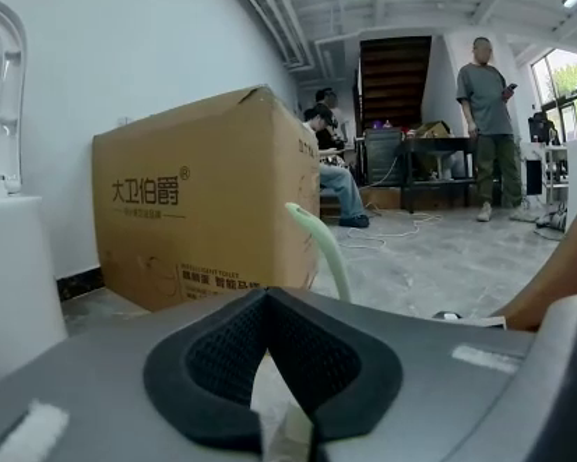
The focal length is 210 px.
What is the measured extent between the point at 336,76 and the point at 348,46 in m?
0.943

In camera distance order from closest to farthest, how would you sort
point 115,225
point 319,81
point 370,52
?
1. point 115,225
2. point 370,52
3. point 319,81

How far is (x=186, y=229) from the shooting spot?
505 mm

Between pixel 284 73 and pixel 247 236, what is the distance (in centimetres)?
345.2

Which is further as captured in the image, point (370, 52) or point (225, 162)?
point (370, 52)

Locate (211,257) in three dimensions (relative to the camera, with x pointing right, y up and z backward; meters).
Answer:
(-0.186, -0.069, -0.504)

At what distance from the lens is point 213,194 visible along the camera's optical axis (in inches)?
18.19

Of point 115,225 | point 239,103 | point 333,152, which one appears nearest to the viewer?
point 239,103

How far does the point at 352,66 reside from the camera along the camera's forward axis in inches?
122.88

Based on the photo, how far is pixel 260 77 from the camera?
6.617ft

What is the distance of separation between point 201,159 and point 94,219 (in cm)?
64.1

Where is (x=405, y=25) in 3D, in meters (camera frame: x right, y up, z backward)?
(1.780, 2.762, -1.921)

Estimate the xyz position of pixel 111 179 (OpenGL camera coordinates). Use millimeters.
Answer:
(-614, 153, -574)

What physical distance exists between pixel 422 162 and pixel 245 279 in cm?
287.0

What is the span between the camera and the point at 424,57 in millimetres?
2507

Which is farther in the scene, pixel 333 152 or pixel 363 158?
pixel 363 158

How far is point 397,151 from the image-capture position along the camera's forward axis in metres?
2.450

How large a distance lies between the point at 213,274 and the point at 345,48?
380.3cm

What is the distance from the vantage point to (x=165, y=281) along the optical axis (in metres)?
0.576

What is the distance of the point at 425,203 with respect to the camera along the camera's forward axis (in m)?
2.433

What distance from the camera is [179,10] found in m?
0.781

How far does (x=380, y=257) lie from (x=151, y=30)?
5.862ft

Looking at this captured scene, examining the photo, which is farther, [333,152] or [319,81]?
[319,81]
